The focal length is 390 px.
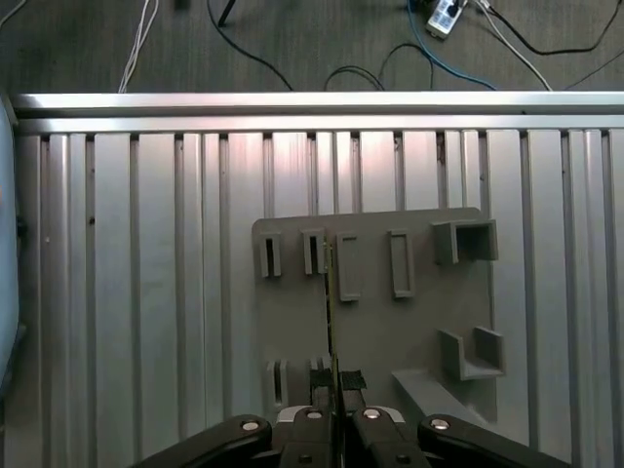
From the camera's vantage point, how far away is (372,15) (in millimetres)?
1203

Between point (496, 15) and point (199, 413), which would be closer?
point (199, 413)

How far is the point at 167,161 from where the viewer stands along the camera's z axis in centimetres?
34.7

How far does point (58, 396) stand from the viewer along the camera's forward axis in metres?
0.34

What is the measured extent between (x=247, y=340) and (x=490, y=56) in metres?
1.28

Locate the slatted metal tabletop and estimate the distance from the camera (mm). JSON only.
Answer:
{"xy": [146, 272], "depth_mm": 342}

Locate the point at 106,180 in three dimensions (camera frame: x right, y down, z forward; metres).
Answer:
(-0.183, -0.053, 0.344)

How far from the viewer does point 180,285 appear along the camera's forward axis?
1.130ft

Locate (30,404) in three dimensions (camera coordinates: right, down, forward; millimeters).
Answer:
(-244, 144, 334)

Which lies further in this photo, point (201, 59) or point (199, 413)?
point (201, 59)

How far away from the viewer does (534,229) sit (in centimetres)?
35.6

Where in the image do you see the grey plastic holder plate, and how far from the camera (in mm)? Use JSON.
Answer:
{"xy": [399, 327], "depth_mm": 341}

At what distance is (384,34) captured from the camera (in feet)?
3.95

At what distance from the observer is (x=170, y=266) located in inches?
13.51

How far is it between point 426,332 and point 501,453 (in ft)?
0.85

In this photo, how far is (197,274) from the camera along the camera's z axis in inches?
13.56

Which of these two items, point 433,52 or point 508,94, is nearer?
point 508,94

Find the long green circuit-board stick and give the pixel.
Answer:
(331, 312)

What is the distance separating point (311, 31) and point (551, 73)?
2.587ft

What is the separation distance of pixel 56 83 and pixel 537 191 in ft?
4.49
